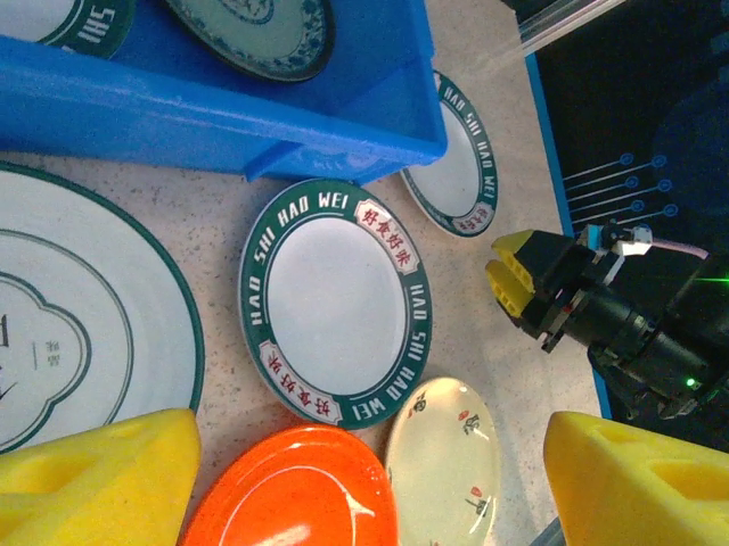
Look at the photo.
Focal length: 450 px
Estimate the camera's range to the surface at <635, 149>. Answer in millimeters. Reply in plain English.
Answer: The surface at <635, 149> is at a depth of 652 millimeters.
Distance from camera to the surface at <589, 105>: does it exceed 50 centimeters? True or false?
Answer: True
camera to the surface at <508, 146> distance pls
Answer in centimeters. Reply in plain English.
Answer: The range from the camera to the surface at <508, 146> is 59.5 centimeters.
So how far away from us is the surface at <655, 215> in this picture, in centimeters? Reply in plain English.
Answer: Seen from the camera, the surface at <655, 215> lies at a depth of 63.8 centimeters.
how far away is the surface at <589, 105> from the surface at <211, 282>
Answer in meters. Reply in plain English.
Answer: Going straight from the surface at <211, 282> to the surface at <589, 105> covers 0.673 meters.
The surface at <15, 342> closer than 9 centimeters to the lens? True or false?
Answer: False
